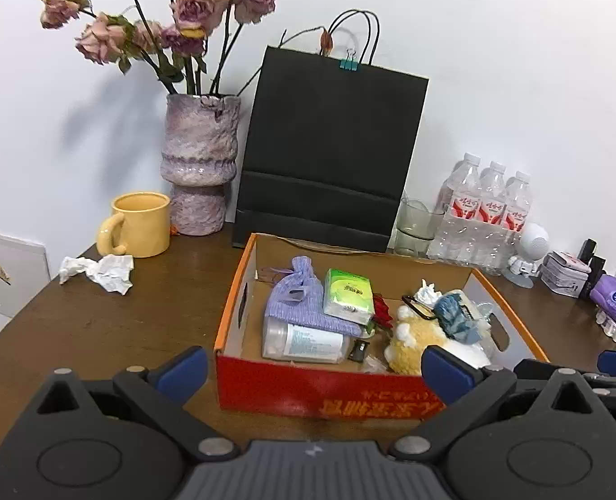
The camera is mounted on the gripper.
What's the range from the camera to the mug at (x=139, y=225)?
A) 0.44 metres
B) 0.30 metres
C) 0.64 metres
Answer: A) 0.44 metres
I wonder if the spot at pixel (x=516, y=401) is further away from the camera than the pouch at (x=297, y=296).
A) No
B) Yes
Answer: A) No
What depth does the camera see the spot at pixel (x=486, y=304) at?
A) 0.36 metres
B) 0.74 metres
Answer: A) 0.36 metres
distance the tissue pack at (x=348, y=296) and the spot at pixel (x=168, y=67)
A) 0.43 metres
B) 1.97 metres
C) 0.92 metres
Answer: A) 0.43 metres
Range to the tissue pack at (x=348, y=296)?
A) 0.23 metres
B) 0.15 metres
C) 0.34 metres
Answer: C) 0.34 metres
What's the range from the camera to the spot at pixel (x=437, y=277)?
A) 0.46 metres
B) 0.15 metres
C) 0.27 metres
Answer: A) 0.46 metres
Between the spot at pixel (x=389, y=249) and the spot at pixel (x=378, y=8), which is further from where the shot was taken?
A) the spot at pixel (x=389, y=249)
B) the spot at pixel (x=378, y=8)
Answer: A) the spot at pixel (x=389, y=249)
